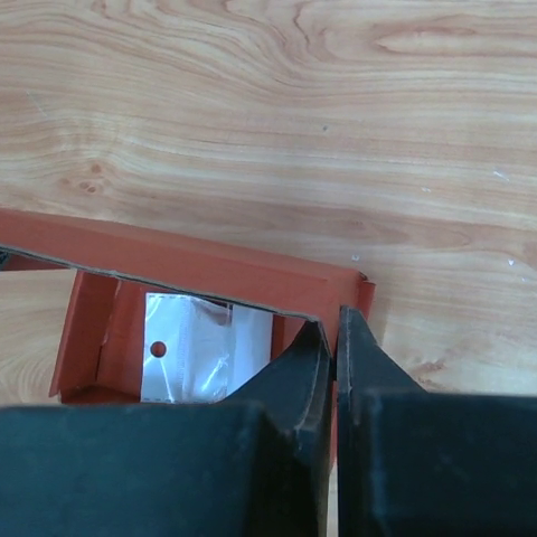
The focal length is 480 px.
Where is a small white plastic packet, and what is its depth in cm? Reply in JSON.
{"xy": [205, 351], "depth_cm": 21.4}
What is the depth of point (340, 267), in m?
0.21
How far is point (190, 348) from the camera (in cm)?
21.4
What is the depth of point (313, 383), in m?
0.09
